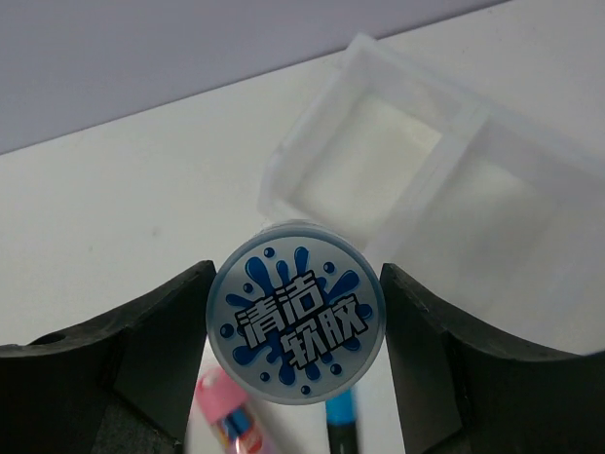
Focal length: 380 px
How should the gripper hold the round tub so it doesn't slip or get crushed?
Grip its sides gently but firmly.
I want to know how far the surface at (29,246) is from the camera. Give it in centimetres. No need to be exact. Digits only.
46
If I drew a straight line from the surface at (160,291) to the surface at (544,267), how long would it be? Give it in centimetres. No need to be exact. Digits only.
35
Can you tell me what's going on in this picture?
A black two-fingered gripper is around a round container with Chinese writing on its lid, above a white surface with a white divided box and a couple of slim colourful items.
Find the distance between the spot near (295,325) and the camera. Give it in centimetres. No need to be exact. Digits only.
12
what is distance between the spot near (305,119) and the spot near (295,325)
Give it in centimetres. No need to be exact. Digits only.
24
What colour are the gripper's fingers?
The gripper's fingers are black.
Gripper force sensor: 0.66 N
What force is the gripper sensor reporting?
0.66 N
